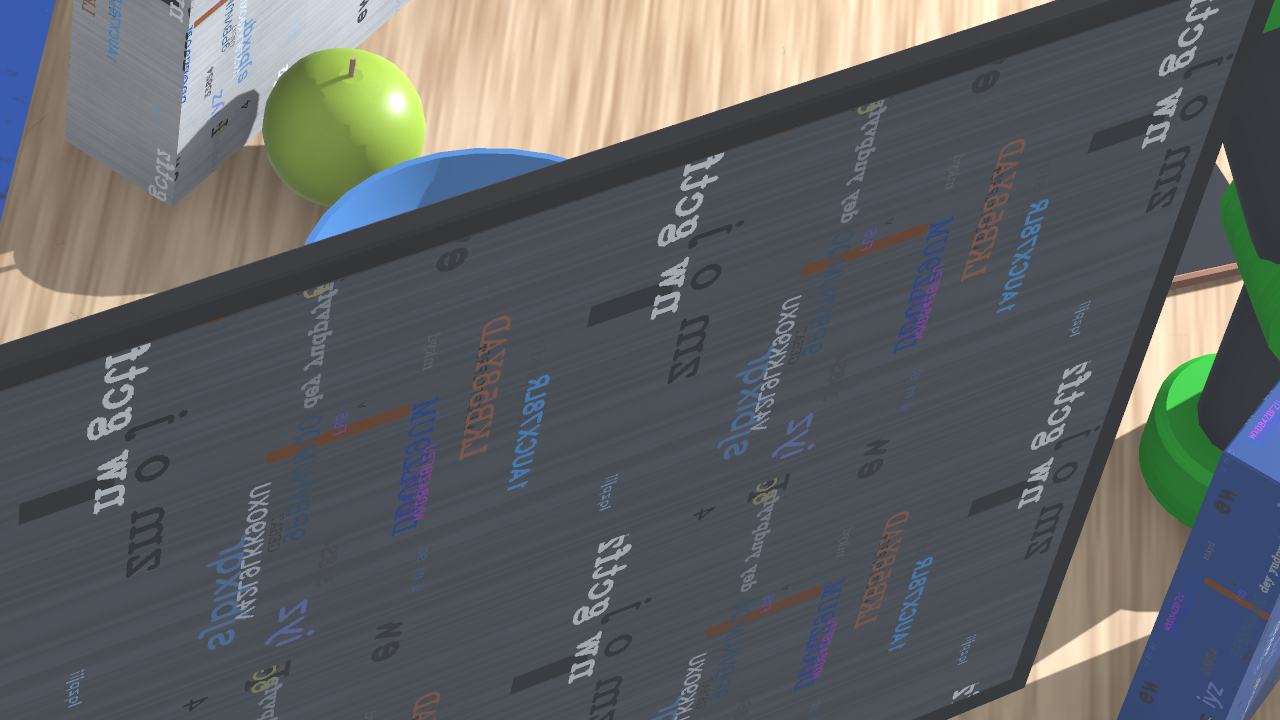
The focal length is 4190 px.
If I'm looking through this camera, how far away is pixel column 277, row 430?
Approx. 1.15 m.

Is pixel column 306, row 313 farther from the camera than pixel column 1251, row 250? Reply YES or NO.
NO.

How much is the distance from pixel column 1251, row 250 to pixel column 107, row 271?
Approx. 0.46 m.

